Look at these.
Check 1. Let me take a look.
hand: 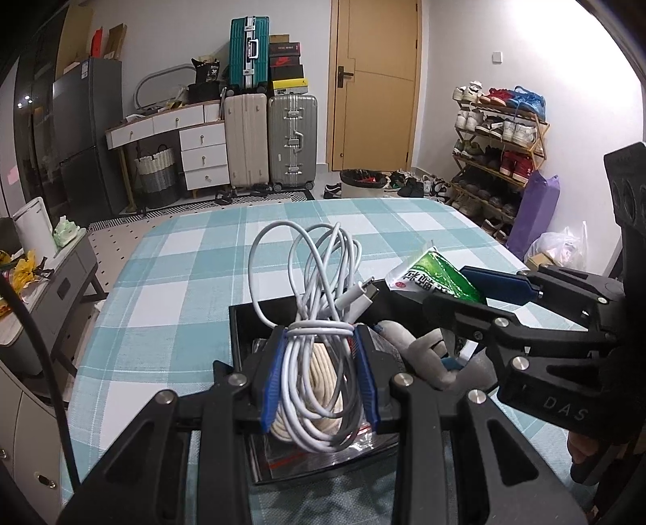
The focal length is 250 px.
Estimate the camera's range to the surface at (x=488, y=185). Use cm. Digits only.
132.8
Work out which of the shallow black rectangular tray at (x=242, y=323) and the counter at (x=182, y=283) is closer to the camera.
shallow black rectangular tray
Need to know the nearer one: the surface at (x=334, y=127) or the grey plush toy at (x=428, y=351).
grey plush toy at (x=428, y=351)
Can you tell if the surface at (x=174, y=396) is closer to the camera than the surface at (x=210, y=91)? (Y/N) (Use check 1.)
Y
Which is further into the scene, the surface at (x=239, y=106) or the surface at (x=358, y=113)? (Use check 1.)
surface at (x=358, y=113)
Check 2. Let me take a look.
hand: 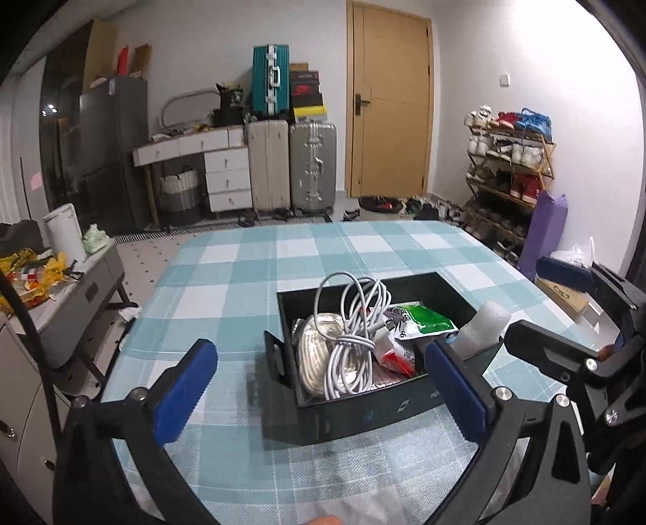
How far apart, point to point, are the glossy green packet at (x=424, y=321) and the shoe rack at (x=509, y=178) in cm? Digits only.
166.1
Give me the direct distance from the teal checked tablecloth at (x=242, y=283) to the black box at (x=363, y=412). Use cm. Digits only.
27.5
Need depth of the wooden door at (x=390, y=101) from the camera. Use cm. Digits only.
195.6
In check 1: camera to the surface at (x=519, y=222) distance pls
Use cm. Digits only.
104.7
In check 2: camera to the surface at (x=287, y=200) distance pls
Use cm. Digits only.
187.5
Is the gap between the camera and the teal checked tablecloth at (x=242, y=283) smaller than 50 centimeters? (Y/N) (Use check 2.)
Y
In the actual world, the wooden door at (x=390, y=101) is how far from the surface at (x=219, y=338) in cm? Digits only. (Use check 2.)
253.1
